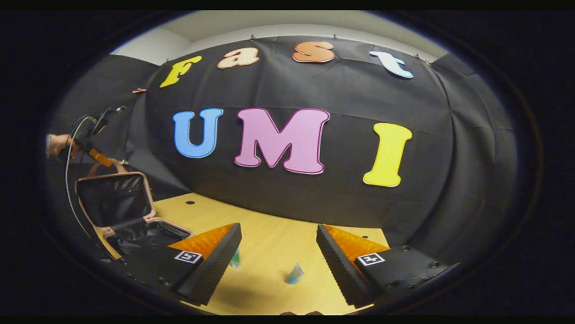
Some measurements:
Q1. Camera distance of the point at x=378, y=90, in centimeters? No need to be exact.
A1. Roughly 48 centimeters.

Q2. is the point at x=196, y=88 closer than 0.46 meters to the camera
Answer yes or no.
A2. No.

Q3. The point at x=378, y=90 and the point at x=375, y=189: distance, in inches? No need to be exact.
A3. Roughly 19 inches.

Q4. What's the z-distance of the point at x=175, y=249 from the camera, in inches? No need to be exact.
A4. Roughly 2 inches.

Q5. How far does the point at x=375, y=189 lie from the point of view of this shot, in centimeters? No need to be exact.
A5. Roughly 55 centimeters.

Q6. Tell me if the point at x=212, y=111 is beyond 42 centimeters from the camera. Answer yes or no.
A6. Yes.

